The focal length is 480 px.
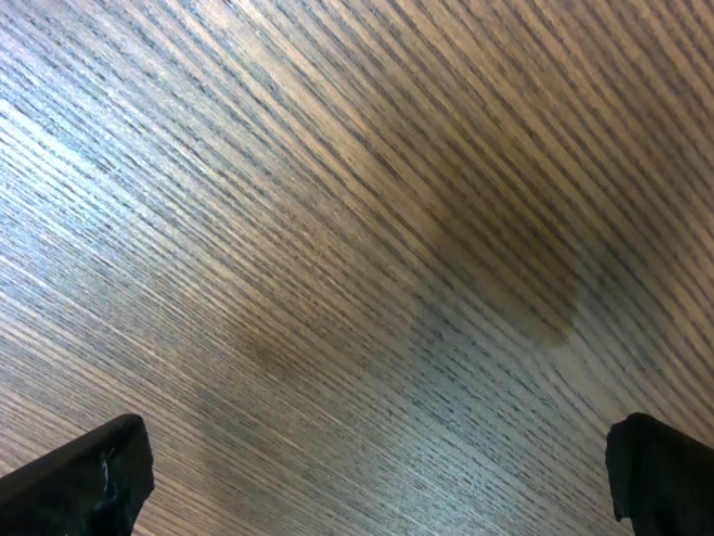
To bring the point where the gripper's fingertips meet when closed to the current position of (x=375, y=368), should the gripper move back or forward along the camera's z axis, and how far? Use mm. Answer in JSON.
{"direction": "forward", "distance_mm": 21}

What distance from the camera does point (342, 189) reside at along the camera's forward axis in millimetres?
98

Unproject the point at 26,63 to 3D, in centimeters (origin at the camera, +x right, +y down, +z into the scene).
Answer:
(-6.2, -3.8, 9.4)

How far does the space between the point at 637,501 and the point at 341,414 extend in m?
0.067

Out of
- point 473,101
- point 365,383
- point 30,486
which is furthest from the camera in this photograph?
point 365,383

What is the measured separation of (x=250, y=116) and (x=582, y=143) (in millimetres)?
64

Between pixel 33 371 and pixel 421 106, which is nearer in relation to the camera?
pixel 421 106

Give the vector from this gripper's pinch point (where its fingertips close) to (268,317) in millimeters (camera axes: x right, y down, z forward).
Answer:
(-25, -23, 17)

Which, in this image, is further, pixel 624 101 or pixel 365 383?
pixel 365 383

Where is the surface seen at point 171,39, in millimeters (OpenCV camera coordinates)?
(-33, -41, 89)

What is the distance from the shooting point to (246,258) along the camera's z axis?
106 mm

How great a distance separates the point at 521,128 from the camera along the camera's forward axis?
0.089 m

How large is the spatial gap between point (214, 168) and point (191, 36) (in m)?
0.024

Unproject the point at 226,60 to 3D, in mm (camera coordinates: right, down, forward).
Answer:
(-24, -38, 90)

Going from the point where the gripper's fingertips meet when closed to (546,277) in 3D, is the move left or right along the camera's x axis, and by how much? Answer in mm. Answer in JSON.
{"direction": "right", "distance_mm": 35}

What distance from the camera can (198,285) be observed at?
110mm

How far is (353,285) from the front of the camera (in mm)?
107

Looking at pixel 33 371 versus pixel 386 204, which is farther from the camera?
pixel 33 371

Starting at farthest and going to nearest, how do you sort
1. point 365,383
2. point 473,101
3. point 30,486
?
point 365,383
point 473,101
point 30,486

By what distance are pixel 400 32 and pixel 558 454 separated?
0.352 ft

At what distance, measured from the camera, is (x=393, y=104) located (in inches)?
3.55

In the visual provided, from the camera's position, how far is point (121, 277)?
111 millimetres

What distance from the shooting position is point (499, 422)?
119mm

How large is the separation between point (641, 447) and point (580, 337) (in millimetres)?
29

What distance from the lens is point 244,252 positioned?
10.6cm

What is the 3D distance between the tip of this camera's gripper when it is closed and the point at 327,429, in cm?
3.3

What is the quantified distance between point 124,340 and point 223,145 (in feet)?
0.182
